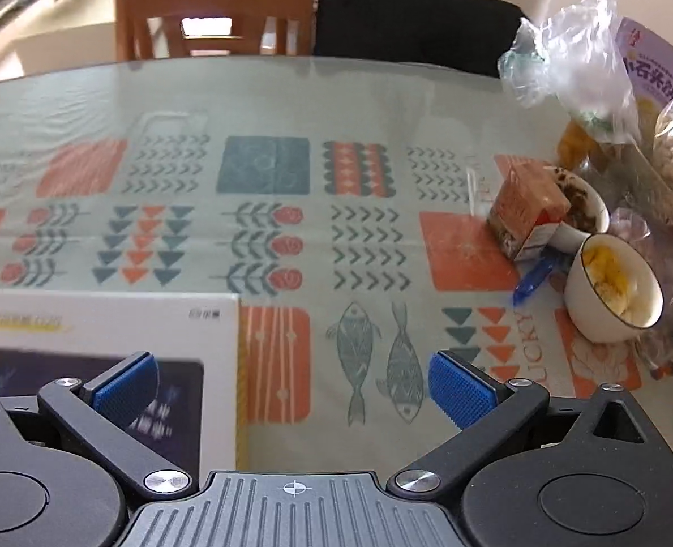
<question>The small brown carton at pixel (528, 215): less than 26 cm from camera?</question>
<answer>no</answer>
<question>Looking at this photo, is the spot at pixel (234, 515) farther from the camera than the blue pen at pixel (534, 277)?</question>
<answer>no</answer>
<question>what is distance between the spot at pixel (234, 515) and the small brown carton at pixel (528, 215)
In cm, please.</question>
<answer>39.2 cm or so.</answer>
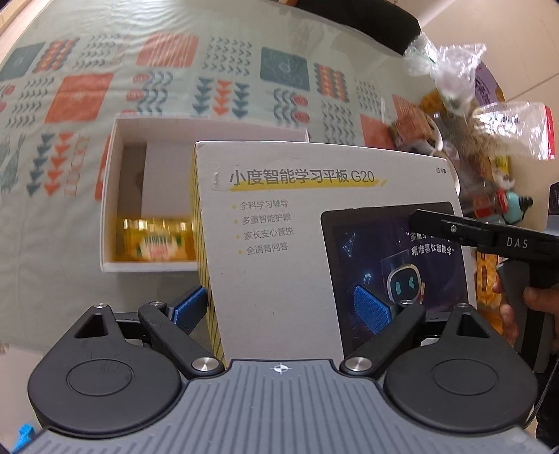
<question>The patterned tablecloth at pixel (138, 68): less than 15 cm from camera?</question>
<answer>no</answer>
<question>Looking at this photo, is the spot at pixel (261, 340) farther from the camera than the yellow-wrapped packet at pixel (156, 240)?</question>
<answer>no</answer>
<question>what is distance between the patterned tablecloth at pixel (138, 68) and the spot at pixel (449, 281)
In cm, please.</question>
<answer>51.1 cm or so.</answer>
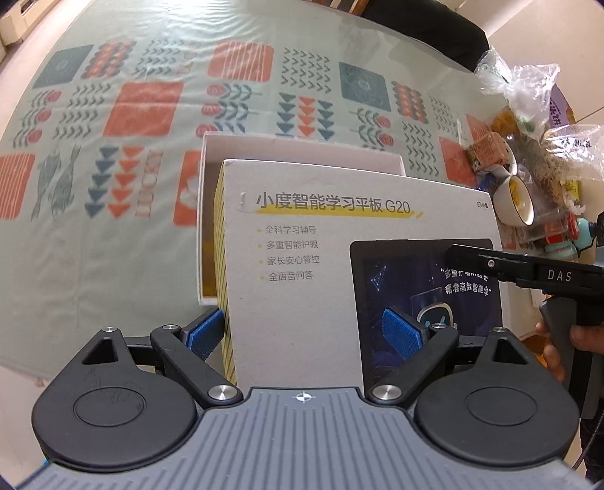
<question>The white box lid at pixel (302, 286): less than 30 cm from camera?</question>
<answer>yes</answer>
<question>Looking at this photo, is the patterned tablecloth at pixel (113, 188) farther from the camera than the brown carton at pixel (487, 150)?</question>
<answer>no</answer>
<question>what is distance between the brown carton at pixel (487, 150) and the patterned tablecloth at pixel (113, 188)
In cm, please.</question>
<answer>64.0 cm or so.</answer>
